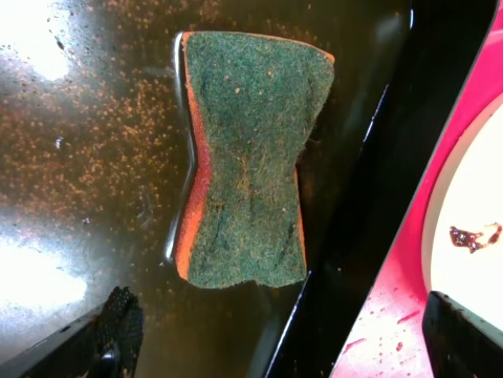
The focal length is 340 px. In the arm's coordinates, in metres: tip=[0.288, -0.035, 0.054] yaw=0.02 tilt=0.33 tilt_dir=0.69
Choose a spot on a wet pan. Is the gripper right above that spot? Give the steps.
Wet pan: pixel (52, 158)
Going straight down, the gripper lands at: (256, 256)
Error right in the picture ≈ -0.072 m
Error up in the picture ≈ 0.034 m
Picture right, in the arm's axes = (cos(yaw), sin(yaw)) = (cos(0.02), sin(0.02)) = (1.000, 0.020)
Picture up, in the arm's axes = (-sin(yaw), cos(yaw)) = (-0.020, 1.000)
Move = error right × picture right + error up × picture up = -0.072 × (1.000, 0.020) + 0.034 × (-0.020, 1.000) = (-0.073, 0.033) m
New position = tip + move = (0.288, -0.035) + (-0.073, 0.033) = (0.215, -0.002) m
Length of the move = √((-0.073)² + 0.033²) = 0.080 m
Lined up (within 0.02 m)? 0.080 ≥ 0.02, so no
